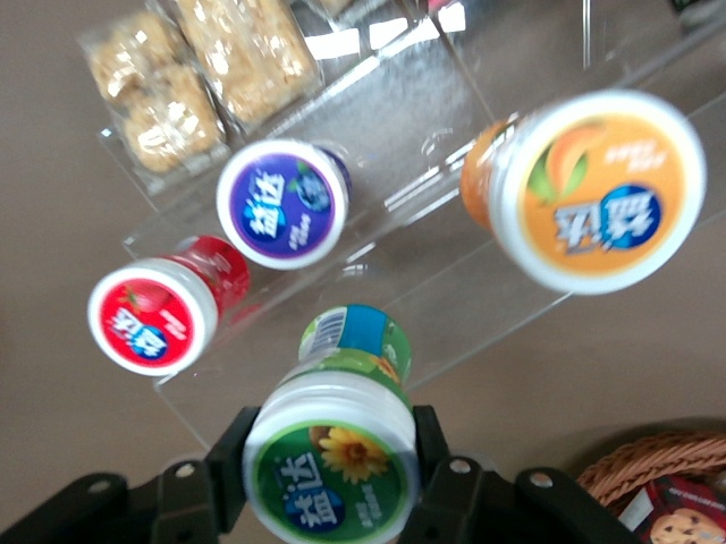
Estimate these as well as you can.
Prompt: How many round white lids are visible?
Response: Four

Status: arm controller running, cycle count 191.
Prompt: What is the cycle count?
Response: The cycle count is 191.

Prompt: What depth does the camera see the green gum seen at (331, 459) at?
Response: 12.3 centimeters

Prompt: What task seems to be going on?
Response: Picking up or placing a small container

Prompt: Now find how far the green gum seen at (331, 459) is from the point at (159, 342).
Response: 12.1 centimeters

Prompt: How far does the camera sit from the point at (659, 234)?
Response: 11.9 centimeters

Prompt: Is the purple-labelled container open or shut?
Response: Shut

